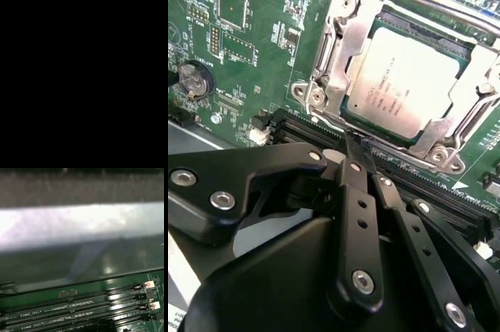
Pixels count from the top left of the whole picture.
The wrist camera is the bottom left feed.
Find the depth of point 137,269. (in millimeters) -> It's roughly 171 mm from the lens.
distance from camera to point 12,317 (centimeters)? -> It's 14.9 cm away.
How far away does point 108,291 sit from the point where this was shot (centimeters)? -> Roughly 16.9 cm from the viewpoint.
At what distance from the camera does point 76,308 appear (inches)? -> Approximately 6.3 in.
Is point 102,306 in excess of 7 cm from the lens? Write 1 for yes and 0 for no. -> 1
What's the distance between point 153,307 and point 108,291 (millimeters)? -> Best guess: 46 mm.
